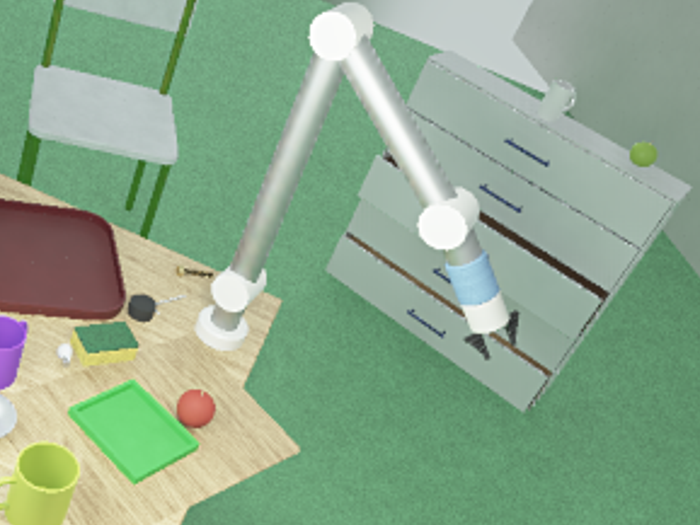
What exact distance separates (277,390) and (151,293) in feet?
3.492

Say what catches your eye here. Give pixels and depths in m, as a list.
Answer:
- sponge [105,344]: 1.577 m
- tray [134,431]: 1.494 m

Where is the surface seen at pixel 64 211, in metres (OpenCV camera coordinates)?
(-0.574, -0.104, 1.872)

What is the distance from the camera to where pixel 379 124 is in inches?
57.55

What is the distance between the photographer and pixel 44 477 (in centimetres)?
132.4

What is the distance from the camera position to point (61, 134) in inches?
101.90

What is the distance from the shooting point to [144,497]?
1402 mm

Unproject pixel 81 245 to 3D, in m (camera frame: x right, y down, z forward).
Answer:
(-0.525, -0.034, 1.825)

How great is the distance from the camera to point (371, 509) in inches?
101.16

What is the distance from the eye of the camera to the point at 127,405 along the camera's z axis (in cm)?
153.3

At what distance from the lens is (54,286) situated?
1.696 metres

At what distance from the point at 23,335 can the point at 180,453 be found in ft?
1.027

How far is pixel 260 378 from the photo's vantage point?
281.1 cm
